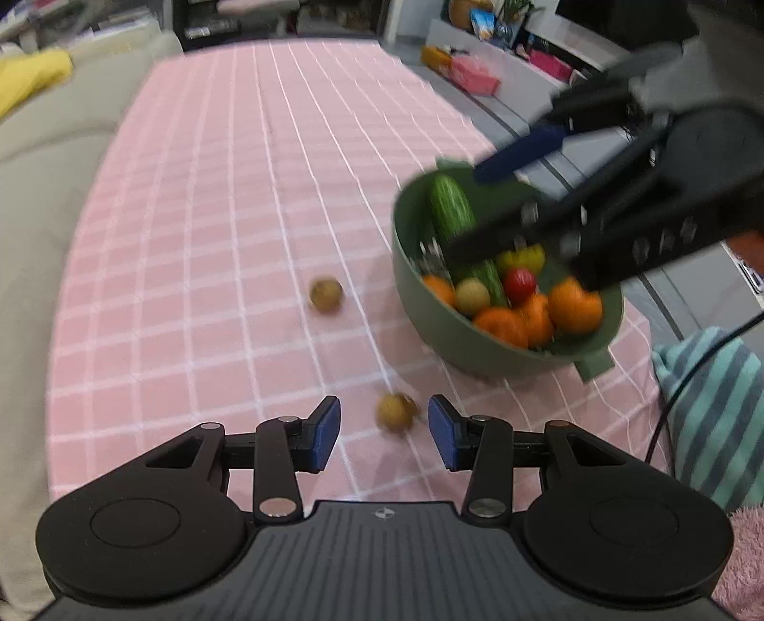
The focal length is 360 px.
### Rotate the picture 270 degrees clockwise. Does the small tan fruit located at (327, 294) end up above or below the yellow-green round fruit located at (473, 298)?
Below

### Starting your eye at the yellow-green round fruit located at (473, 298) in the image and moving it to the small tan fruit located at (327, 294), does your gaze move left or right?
Left

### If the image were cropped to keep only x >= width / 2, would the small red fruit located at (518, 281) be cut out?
No

